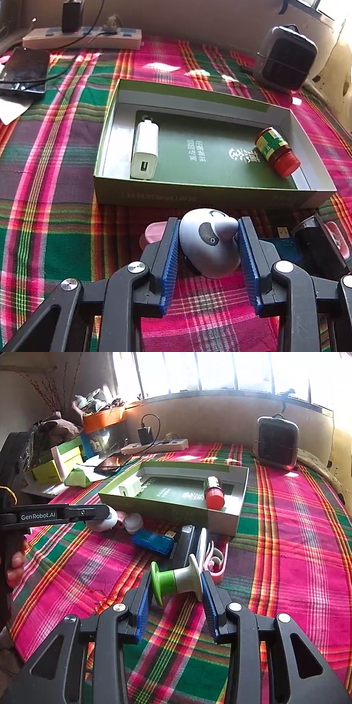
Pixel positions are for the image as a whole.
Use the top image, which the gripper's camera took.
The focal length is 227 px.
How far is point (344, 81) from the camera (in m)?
0.584
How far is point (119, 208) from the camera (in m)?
0.172
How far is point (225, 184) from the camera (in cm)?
22.4
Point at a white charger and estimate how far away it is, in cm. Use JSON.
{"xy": [146, 149], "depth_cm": 17.7}
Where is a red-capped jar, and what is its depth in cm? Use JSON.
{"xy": [276, 147], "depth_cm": 24.8}
